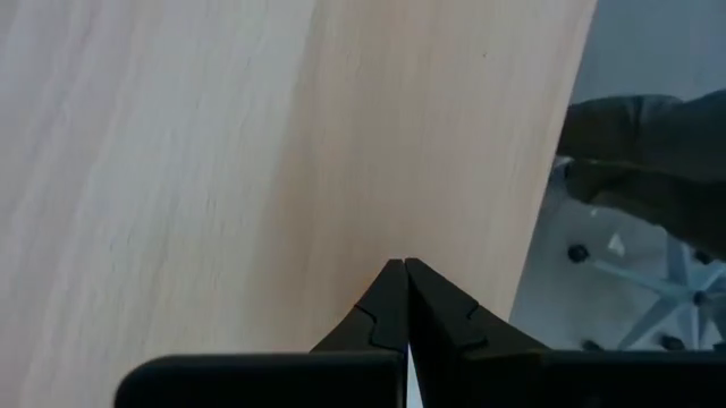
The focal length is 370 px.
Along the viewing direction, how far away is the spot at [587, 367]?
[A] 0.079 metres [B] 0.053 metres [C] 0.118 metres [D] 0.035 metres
[D] 0.035 metres
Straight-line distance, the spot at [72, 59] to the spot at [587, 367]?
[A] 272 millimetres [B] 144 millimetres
[B] 144 millimetres
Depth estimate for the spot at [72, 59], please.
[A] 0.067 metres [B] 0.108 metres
[B] 0.108 metres
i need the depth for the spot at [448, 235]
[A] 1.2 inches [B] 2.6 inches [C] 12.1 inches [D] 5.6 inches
[D] 5.6 inches
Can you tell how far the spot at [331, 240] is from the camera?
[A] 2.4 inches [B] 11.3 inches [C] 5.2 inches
[C] 5.2 inches
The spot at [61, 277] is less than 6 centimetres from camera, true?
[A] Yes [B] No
[B] No
